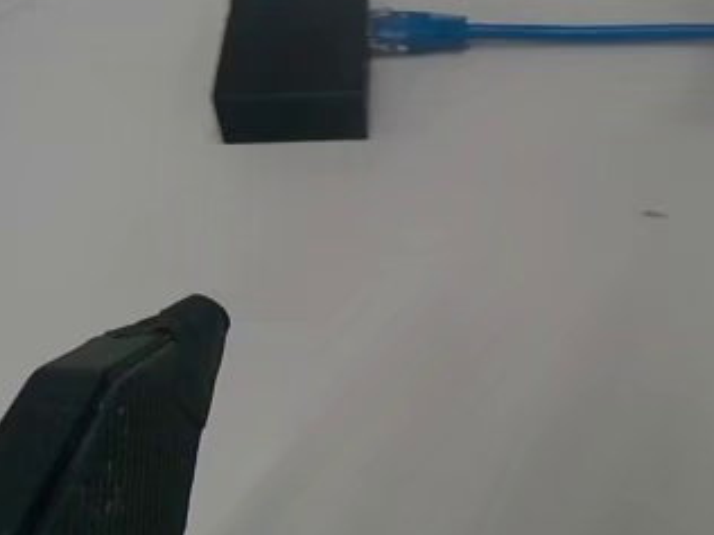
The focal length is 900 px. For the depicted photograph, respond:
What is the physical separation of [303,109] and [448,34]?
2.19 inches

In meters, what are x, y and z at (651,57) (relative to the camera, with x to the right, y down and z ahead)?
(0.092, -0.066, 0.268)

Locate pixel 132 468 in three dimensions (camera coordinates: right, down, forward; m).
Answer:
(-0.019, 0.017, 0.078)

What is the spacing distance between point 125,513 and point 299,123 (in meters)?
0.194

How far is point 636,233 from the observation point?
229 millimetres

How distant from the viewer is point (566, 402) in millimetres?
196

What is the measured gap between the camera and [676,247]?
8.81 inches

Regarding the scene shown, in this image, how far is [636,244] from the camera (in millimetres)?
226

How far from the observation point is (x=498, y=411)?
0.197 meters

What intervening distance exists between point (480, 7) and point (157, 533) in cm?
24.5

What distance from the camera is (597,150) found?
0.249 m

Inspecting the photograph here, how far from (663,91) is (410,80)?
0.254 ft

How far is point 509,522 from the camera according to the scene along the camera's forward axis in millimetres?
177

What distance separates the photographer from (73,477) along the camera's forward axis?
68 mm

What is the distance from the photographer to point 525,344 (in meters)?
0.210

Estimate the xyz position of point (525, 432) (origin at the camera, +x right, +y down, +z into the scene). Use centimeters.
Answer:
(3.7, 3.6, 19.2)
